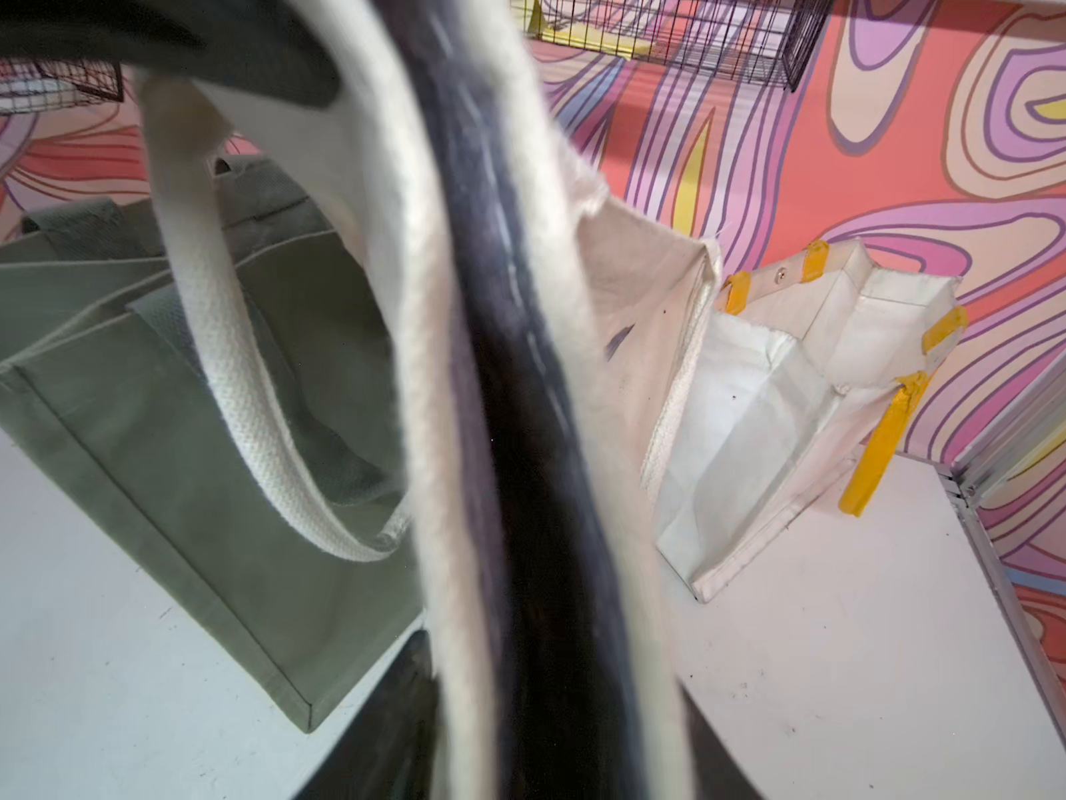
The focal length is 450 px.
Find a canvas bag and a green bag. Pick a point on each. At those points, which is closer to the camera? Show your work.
Canvas bag: at (831, 340), depth ≈ 52.7 cm
Green bag: at (63, 304), depth ≈ 22.2 cm
Comparison: 22.2 < 52.7
Closer to the camera: green bag
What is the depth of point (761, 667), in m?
0.391
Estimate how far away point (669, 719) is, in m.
0.060
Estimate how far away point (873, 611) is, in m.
0.440
